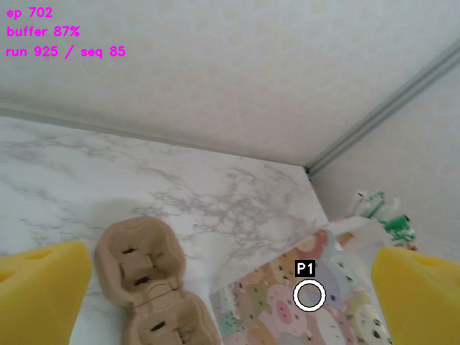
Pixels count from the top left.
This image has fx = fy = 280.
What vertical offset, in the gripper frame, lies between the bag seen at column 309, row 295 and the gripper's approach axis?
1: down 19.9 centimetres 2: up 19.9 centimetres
1
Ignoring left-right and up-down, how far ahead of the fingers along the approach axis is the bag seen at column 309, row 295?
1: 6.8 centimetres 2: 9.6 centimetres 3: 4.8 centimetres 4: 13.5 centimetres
4
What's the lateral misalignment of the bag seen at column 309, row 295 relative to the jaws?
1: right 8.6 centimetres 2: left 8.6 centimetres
1
